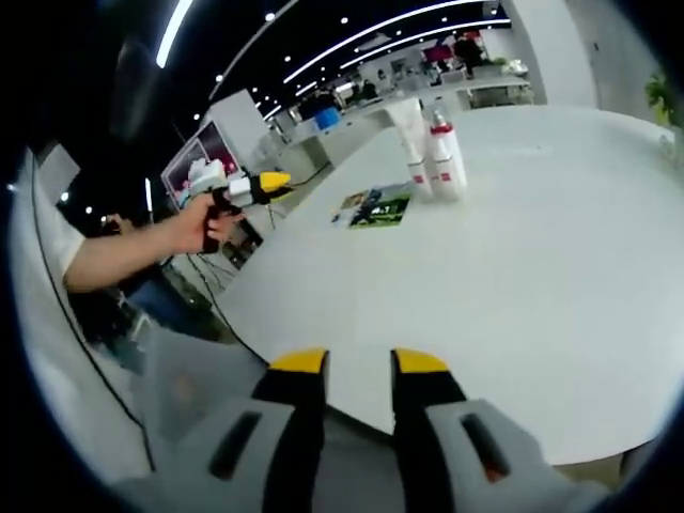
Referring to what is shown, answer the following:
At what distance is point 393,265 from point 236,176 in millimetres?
604

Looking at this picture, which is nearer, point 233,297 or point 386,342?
point 386,342

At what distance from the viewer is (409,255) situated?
1.053ft

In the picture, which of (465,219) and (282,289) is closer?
(465,219)

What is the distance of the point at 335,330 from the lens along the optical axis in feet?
0.914

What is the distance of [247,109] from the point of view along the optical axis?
11.930 ft

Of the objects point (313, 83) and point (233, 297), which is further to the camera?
point (313, 83)

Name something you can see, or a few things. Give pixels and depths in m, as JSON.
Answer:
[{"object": "round white table", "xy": [513, 299], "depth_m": 0.196}, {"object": "tall white tube", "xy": [409, 130], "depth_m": 0.338}]

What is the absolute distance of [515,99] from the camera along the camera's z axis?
75.26 inches

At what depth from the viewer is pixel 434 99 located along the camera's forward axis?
5.946 feet

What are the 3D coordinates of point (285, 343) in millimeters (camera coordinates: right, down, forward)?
(-104, 136, 295)

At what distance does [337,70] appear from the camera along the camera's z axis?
14.245 ft

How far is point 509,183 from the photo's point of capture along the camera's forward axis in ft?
1.096

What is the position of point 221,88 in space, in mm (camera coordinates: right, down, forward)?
(-2754, -3309, 3015)

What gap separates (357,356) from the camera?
0.237 m

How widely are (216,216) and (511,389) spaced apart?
0.461 metres

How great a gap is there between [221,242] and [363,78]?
5.977 meters

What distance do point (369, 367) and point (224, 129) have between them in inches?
191.71
